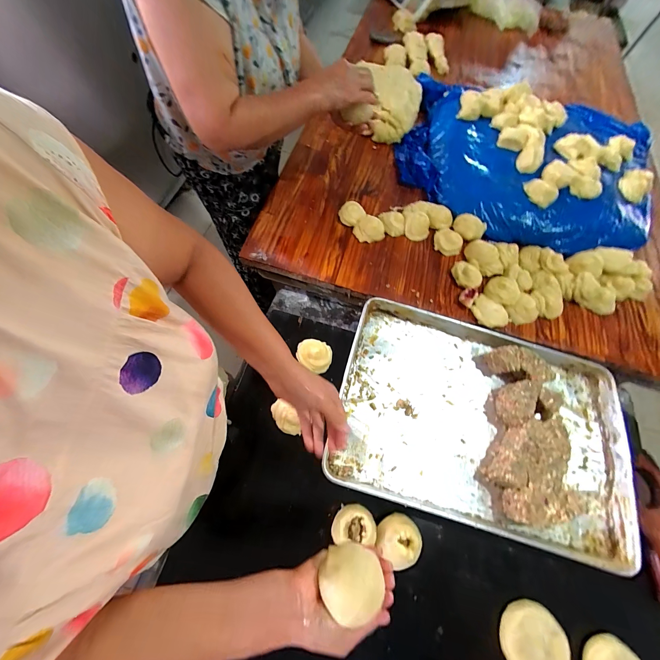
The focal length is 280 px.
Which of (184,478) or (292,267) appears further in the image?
(292,267)

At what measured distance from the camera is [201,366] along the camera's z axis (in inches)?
11.74

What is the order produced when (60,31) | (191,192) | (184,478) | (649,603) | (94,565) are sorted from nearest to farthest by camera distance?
1. (94,565)
2. (184,478)
3. (649,603)
4. (191,192)
5. (60,31)

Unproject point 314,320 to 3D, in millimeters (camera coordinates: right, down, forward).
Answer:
(-38, -23, 700)

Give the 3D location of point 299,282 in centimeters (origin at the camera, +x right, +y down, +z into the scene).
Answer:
(-7.9, -12.1, 72.3)

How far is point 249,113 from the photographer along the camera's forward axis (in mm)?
519

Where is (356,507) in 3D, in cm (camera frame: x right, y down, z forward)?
(4.9, 32.7, 52.0)

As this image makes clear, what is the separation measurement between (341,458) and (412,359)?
27.9cm

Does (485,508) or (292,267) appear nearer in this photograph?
(485,508)

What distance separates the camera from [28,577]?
168mm

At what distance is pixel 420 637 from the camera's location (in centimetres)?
48.1

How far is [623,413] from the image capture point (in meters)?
0.647

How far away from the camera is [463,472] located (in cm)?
58.2

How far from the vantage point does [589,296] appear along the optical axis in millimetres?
718

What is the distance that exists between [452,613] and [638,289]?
2.937ft

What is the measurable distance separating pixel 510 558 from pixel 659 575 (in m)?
0.259

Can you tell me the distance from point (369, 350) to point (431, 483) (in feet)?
0.978

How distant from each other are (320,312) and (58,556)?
59.2 centimetres

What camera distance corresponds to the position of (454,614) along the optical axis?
1.622 ft

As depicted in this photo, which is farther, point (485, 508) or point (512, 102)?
point (512, 102)

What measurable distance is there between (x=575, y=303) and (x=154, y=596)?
100.3cm

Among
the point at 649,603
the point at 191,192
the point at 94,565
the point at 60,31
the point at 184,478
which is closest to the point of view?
the point at 94,565

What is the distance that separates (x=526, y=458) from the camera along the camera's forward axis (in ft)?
1.802
